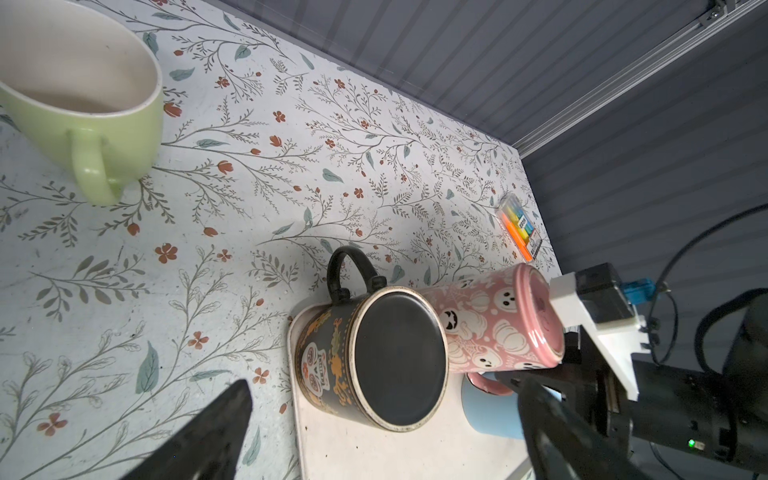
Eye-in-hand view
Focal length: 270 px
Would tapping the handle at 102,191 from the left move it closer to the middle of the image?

yes

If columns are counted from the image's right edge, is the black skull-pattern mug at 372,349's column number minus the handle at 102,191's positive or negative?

negative

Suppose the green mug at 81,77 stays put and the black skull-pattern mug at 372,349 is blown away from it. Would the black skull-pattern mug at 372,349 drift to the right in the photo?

yes

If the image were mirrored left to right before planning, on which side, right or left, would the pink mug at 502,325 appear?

left

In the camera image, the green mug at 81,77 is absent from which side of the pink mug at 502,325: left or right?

right

